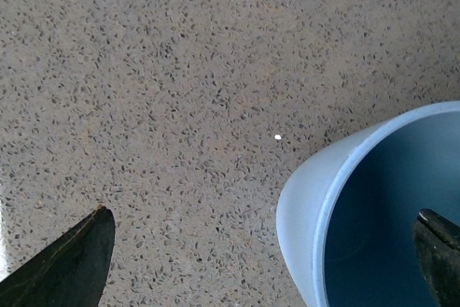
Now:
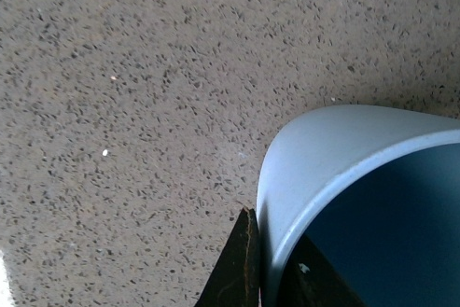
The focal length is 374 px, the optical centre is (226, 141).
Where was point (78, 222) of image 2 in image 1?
[243, 281]
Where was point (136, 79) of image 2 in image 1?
[299, 139]
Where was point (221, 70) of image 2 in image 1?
hidden
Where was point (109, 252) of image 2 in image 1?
out of view
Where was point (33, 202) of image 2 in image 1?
[199, 259]
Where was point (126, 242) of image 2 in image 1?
[290, 302]
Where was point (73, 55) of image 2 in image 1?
[241, 117]
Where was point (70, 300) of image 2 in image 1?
out of view
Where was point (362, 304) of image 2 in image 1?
on the gripper
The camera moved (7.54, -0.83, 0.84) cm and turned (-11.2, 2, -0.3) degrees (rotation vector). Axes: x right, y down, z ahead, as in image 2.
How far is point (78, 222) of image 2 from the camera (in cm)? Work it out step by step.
Same point in image 1: (243, 281)
Lens distortion: small
With the camera's turn undone = (243, 281) rotated by (11.2, -2, 0.3) degrees = (229, 202)
Parallax in x = 229 - 78 = 151 px
Pixels from centre = 229 - 226 = 3 px
Depth = (focal length · move right - pixels from centre · move ahead) / parallax = (374 · 7.54 - 3 · 0.84) / 151 = (2819.96 - 2.52) / 151 = 2817.44 / 151 = 18.7 cm
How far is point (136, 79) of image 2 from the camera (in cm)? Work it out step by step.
Same point in image 1: (299, 139)
Lens distortion: small
With the camera's turn undone = (299, 139) rotated by (11.2, -2, 0.3) degrees = (287, 65)
Parallax in x = 287 - 136 = 151 px
Pixels from centre = 287 - 226 = 61 px
Depth = (focal length · move right - pixels from centre · move ahead) / parallax = (374 · 7.54 - 61 · 0.84) / 151 = (2819.96 - 51.24) / 151 = 2768.72 / 151 = 18.3 cm
